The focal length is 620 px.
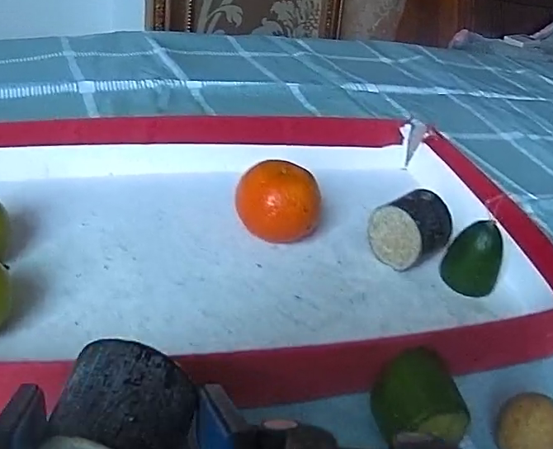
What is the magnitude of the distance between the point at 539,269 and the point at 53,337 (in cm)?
23.9

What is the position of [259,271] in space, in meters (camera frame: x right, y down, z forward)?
(-0.008, 0.022, 0.289)

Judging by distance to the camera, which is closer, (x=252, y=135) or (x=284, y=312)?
(x=284, y=312)

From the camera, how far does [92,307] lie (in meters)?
0.244

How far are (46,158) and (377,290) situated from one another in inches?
7.53

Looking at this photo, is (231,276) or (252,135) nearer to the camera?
(231,276)

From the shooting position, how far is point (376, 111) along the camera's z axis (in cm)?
52.6

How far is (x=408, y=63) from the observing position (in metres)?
0.686

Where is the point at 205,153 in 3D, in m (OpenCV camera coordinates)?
(-0.041, -0.042, 0.358)

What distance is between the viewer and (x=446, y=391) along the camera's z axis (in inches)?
8.07

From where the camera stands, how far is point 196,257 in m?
0.288

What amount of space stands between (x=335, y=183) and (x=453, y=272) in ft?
0.340

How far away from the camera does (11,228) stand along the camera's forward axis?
11.08 inches

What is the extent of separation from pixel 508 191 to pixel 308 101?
0.599 ft

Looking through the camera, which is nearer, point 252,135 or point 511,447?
point 511,447

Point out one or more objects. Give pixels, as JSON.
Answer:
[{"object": "red tray", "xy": [504, 220]}]

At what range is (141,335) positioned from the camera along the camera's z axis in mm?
237

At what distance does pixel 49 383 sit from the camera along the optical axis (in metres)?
0.176
